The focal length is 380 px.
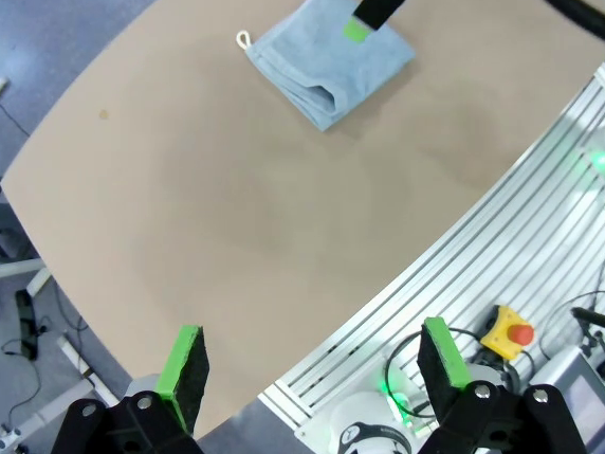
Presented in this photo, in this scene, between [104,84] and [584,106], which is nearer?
[104,84]

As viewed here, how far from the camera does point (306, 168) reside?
1.769 ft

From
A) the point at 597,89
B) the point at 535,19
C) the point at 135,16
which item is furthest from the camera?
the point at 135,16

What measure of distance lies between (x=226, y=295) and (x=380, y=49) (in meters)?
0.433

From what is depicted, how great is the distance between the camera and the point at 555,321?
0.660 meters

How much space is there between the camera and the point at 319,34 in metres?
0.531

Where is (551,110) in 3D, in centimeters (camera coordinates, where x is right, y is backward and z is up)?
(40.6, -51.5, 19.1)

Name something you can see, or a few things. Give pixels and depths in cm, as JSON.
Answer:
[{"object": "yellow box", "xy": [497, 343], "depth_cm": 60.3}]

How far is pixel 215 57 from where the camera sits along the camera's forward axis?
0.542 m

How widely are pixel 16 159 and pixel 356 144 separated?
610 millimetres

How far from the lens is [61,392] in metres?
1.499

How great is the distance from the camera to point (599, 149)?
630mm

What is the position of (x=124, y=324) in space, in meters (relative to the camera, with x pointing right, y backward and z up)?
(-0.287, -0.559, -0.156)

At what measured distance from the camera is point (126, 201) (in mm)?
555

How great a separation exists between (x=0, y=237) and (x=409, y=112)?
190.8 cm

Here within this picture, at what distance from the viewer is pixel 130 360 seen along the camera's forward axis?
56.0 centimetres

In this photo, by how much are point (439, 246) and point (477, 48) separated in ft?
1.157

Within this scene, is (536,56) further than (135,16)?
No
